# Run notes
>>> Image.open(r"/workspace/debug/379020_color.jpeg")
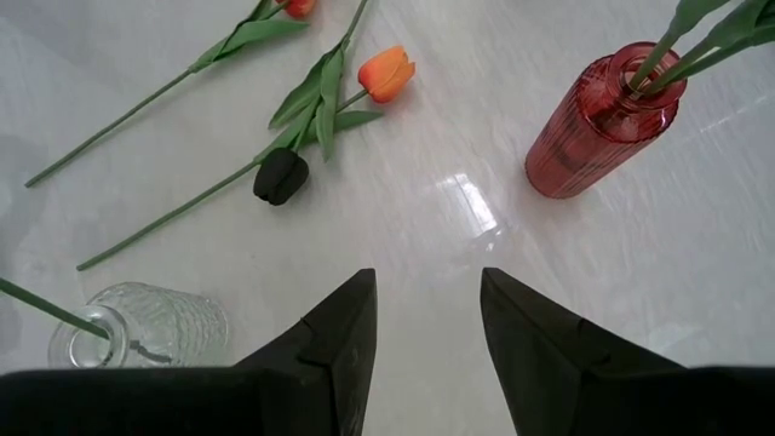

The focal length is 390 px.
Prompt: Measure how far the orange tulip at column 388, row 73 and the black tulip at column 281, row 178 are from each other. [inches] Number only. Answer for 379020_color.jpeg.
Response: 4.6

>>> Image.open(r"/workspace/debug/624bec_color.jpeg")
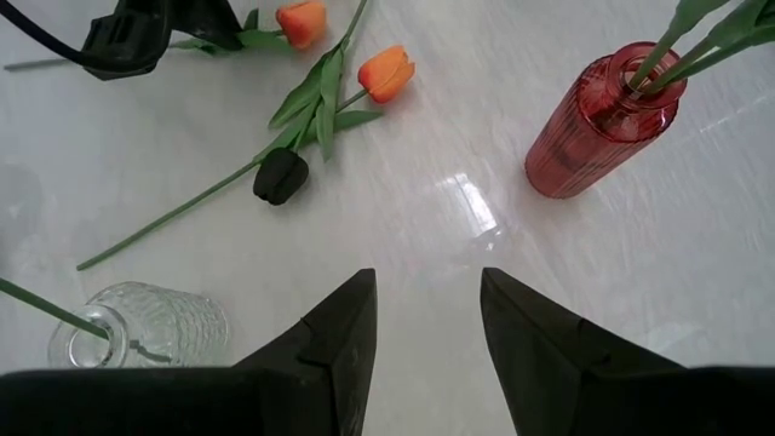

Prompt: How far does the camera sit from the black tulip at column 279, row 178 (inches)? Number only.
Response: 11.5

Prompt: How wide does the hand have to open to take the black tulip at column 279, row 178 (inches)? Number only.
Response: 1.3

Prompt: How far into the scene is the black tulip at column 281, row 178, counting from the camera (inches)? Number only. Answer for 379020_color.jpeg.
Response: 11.5

